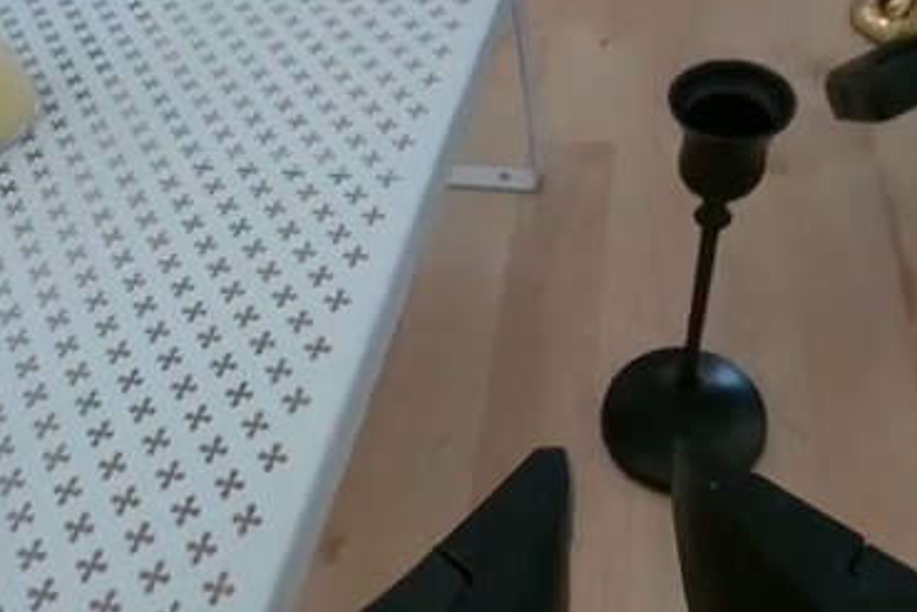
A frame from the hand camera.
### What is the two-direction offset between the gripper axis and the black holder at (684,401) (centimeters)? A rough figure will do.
right: 5 / down: 9

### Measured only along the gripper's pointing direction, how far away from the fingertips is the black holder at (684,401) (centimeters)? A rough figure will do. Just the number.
21

